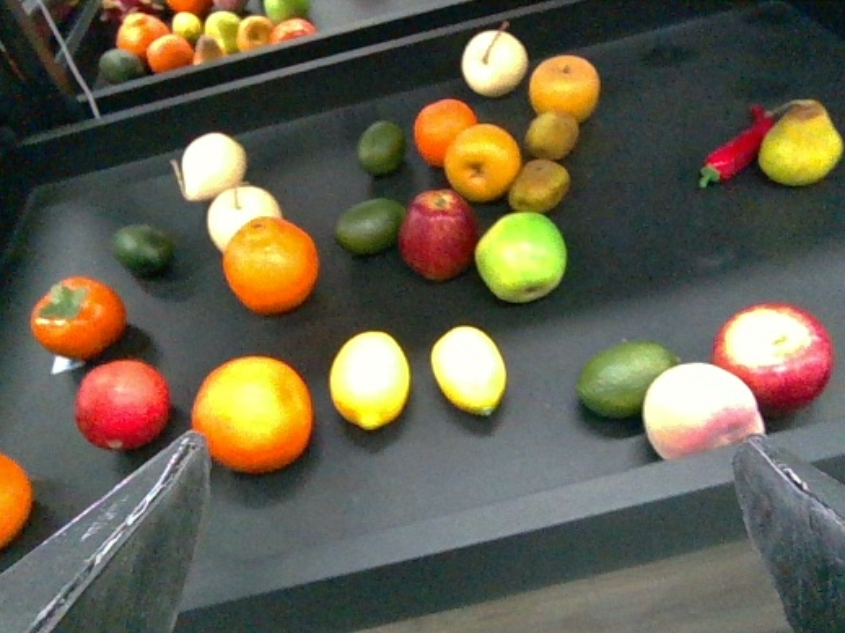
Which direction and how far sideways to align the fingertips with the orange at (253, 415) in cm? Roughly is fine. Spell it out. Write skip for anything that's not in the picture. fourteen centimetres to the left
